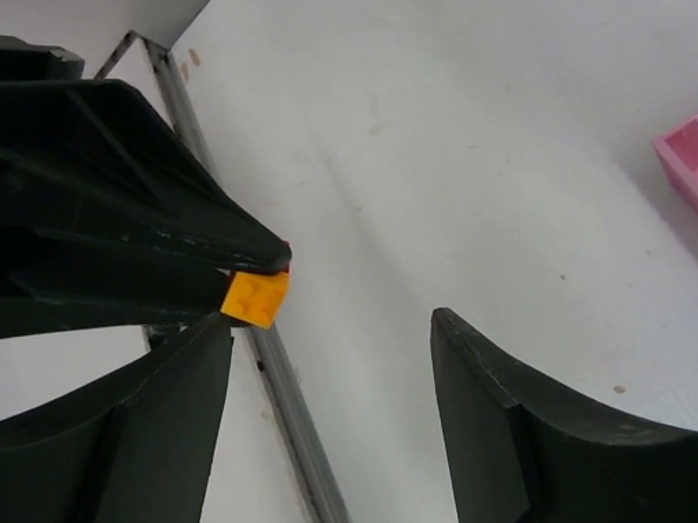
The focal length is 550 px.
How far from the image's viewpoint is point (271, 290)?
16.6 centimetres

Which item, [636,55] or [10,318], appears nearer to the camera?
[10,318]

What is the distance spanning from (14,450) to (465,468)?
79mm

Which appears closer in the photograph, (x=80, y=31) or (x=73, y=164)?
(x=73, y=164)

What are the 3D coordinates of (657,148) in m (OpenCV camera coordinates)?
(0.138, -0.051, 0.242)

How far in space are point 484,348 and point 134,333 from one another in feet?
1.746

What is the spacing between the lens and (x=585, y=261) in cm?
32.4

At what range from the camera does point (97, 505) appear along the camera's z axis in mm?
72

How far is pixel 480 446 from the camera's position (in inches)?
3.73

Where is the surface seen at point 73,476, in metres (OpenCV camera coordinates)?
(-0.033, 0.026, 0.066)

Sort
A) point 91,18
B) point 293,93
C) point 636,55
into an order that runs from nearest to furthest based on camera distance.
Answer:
point 636,55 → point 293,93 → point 91,18

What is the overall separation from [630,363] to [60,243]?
289 mm

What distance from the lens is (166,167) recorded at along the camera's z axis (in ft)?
0.569

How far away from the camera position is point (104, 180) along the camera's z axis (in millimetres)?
152

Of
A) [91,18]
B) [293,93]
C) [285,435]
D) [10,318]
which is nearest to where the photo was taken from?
[10,318]

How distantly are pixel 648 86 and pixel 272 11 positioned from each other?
0.353 m

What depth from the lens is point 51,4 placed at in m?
0.600

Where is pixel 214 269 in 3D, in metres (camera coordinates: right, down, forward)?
(-0.041, 0.002, 0.166)

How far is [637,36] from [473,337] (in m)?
0.297

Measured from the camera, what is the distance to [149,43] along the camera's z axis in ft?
2.183

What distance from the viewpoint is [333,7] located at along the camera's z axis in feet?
1.562

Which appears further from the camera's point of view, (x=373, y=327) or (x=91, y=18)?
(x=91, y=18)
